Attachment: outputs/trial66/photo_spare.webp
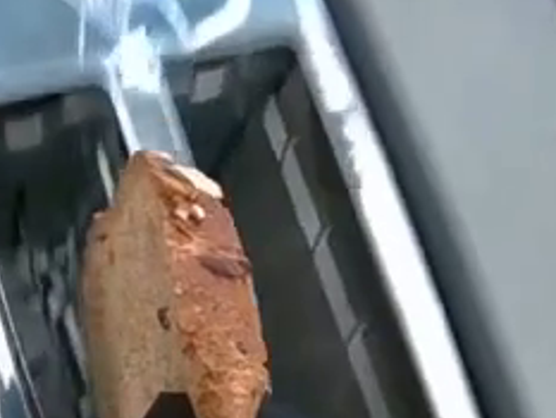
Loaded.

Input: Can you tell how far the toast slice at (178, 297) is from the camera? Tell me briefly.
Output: Roughly 0.103 meters.
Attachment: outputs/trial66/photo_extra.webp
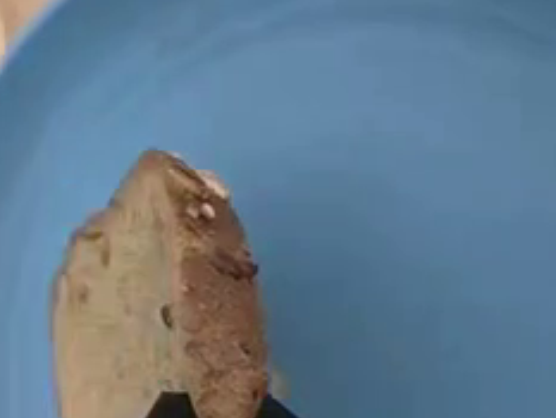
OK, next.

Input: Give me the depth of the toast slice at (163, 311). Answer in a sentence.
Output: That's 0.110 meters.
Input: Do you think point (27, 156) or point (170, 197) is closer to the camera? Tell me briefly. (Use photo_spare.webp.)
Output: Point (170, 197), it seems.
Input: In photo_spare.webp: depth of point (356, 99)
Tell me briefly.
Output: Close to 0.188 meters.
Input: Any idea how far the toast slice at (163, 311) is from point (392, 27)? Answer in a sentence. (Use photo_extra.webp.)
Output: I'd say 0.080 meters.
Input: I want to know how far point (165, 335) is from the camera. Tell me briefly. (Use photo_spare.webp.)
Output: About 0.105 meters.
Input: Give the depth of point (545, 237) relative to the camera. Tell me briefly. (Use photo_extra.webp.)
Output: 0.153 meters, roughly.
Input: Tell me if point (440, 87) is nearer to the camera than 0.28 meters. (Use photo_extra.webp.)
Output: Yes
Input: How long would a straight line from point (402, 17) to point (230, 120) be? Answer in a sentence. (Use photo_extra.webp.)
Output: I get 0.040 meters.
